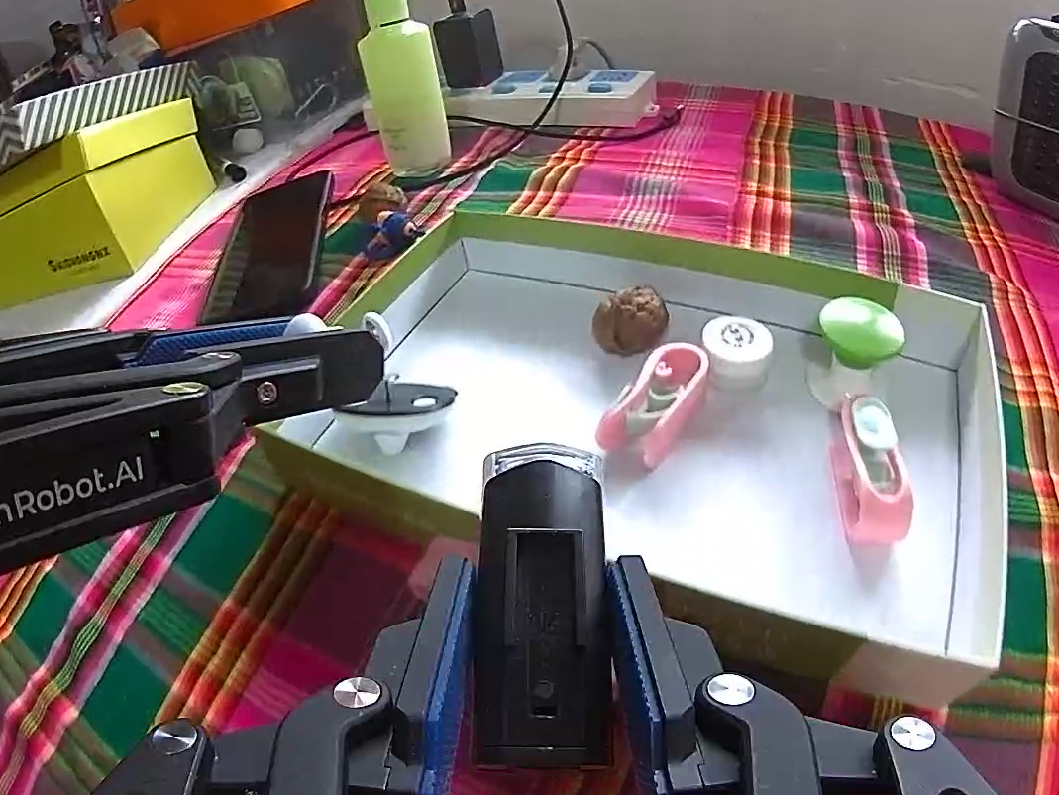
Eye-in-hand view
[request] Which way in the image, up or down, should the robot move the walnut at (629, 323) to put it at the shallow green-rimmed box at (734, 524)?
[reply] down
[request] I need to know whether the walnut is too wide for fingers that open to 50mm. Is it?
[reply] no
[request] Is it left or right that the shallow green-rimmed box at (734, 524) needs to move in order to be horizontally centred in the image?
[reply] left
